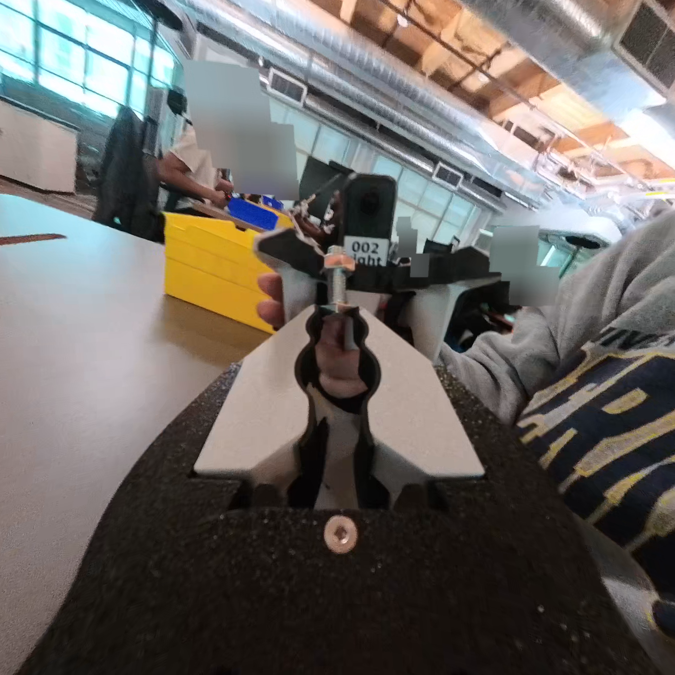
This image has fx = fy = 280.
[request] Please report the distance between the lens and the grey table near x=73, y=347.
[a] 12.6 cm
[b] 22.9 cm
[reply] [b] 22.9 cm
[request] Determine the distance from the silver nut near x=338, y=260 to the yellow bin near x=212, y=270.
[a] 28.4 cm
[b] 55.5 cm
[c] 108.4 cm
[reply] [a] 28.4 cm
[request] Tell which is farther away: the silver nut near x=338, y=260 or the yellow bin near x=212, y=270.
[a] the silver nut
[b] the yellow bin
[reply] [b] the yellow bin
